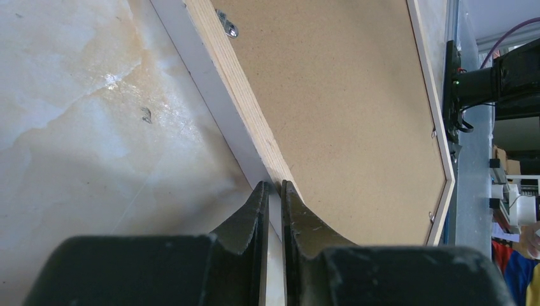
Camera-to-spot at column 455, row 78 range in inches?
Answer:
19.5
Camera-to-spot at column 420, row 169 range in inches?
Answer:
14.2
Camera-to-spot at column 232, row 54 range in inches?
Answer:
5.1
